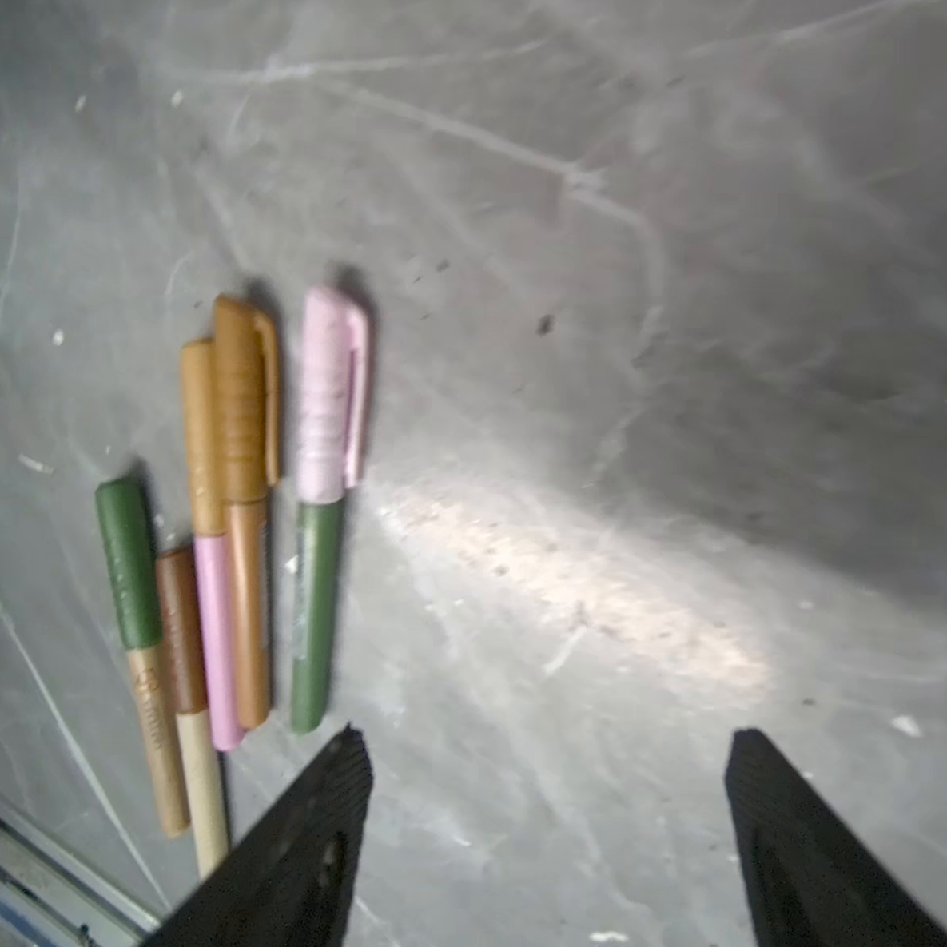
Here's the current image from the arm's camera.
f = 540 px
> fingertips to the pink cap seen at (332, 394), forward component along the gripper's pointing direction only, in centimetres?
The gripper's remaining advance to be level with the pink cap seen at (332, 394) is 7.9 centimetres.
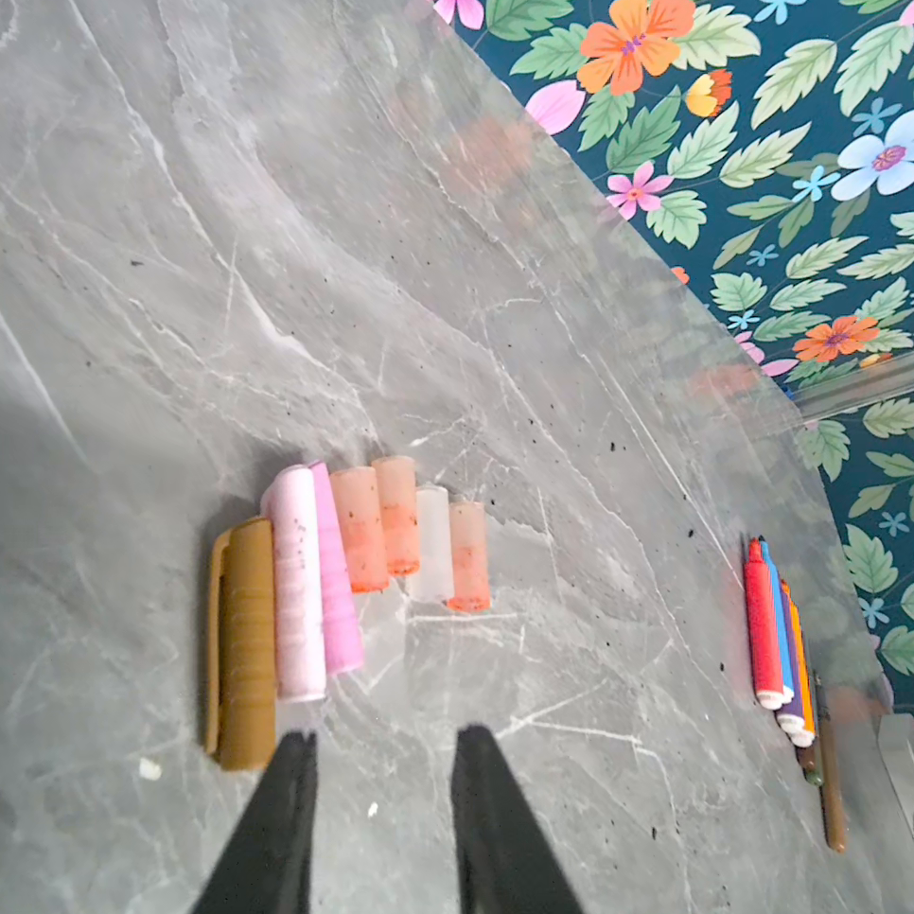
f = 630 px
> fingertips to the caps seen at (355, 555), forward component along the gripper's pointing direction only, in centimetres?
The gripper's remaining advance to be level with the caps seen at (355, 555) is 9.3 centimetres.
